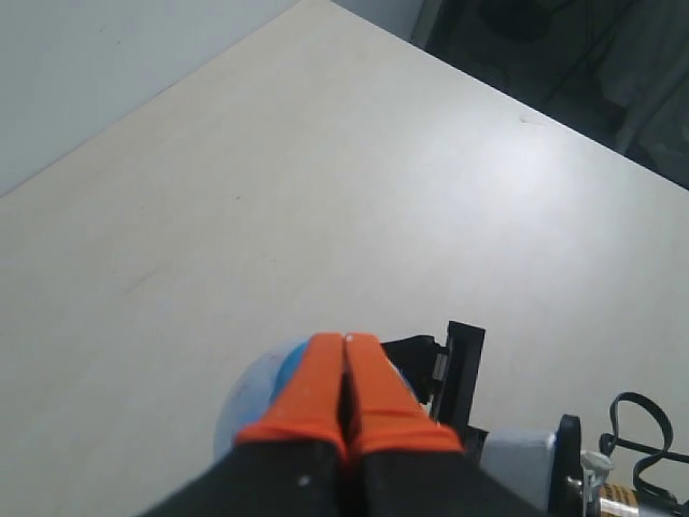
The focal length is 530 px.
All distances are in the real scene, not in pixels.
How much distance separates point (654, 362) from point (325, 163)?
0.348 metres

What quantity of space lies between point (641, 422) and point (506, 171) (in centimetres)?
27.0

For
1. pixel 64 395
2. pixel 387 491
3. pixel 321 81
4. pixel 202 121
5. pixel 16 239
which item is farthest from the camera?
pixel 321 81

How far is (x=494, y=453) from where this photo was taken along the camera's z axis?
22.9cm

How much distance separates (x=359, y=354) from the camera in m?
0.104

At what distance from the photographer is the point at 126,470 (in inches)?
13.39

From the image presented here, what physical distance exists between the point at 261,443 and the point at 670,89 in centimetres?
176.3

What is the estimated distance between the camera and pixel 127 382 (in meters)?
0.371

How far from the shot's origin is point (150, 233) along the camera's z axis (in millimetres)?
443

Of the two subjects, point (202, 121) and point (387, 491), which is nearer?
point (387, 491)

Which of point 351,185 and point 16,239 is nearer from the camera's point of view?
point 16,239

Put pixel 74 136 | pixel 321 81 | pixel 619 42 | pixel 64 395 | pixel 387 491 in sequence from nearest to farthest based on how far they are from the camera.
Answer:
pixel 387 491
pixel 64 395
pixel 74 136
pixel 321 81
pixel 619 42

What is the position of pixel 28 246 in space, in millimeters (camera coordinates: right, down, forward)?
(-244, 9, 415)

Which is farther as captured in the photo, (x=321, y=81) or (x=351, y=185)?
(x=321, y=81)

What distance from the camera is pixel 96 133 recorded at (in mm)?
497

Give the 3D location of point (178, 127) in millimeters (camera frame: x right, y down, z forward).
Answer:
(-160, -104, 517)

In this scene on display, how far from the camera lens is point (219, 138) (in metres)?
0.521

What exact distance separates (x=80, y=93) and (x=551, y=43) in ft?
6.446

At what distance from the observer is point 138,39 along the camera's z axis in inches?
19.00

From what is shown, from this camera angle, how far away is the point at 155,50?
50.9 cm

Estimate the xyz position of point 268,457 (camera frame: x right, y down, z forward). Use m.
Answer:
(-0.010, 0.029, 0.070)

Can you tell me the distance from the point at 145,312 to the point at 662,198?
555 millimetres

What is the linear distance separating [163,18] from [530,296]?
1.390 ft
